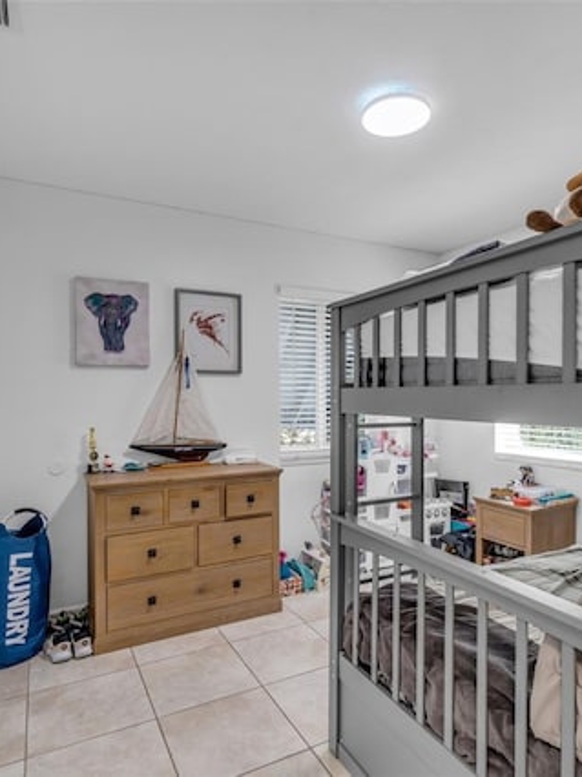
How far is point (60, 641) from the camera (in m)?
2.678
